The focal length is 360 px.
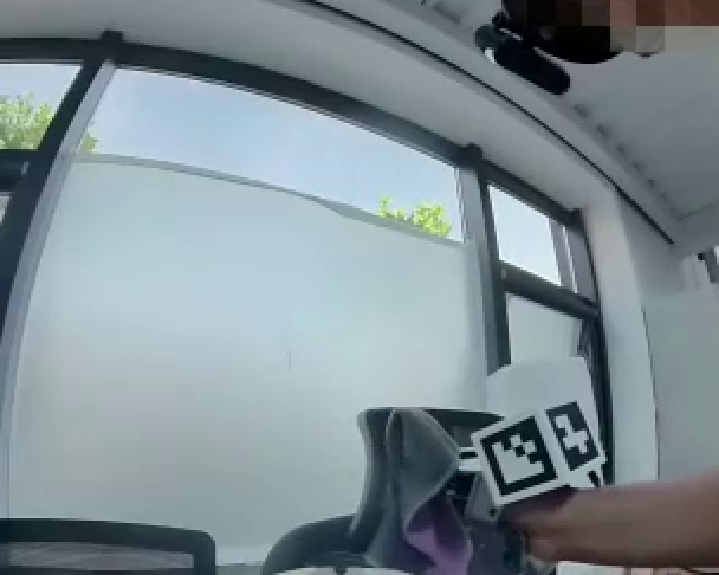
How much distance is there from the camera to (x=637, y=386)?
1.629 metres

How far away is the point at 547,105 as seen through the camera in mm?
1705

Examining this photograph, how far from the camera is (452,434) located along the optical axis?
497 millimetres

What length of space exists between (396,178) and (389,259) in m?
0.451

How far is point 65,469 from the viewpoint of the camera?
0.687m

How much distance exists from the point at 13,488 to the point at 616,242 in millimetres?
2942

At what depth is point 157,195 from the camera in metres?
1.116

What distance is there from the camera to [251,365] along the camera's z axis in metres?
1.043

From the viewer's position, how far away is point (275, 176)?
4.518ft

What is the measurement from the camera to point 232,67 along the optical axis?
4.710ft

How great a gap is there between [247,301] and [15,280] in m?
0.682

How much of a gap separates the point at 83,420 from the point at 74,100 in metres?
1.061

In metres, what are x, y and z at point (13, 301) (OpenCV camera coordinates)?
(-0.911, -0.024, 0.720)

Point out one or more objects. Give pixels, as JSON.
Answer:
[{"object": "cloth", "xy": [400, 472]}]

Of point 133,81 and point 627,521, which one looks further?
point 133,81

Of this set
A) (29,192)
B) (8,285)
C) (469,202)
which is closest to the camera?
(8,285)

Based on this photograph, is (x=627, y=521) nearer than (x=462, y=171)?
Yes

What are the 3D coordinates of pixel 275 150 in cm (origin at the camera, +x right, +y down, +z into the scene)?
(-32.4, -55.9, 142.8)
